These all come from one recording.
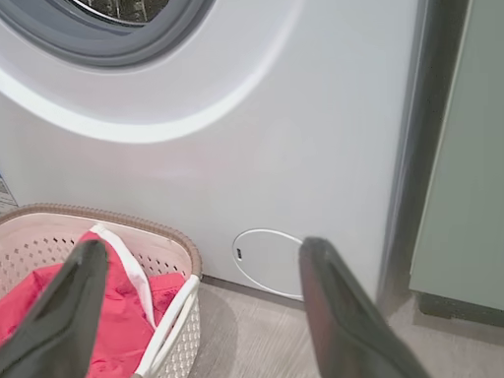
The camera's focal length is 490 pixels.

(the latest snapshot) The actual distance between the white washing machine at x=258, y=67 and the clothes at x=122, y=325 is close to 31.1 cm.
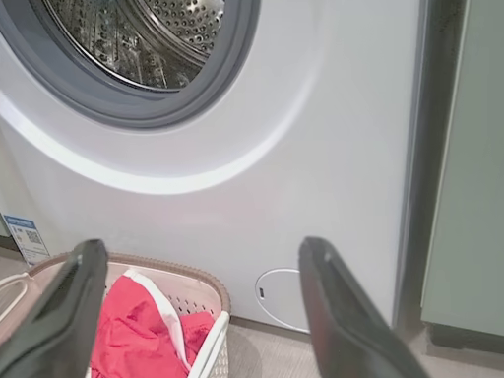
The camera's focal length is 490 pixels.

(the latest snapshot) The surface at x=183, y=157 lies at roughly 57.7 cm from the camera.
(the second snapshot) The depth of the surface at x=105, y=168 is 62.9 cm.
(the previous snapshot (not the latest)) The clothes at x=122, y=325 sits 51.8 cm from the camera.
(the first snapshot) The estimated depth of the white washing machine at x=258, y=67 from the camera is 43.4 cm.
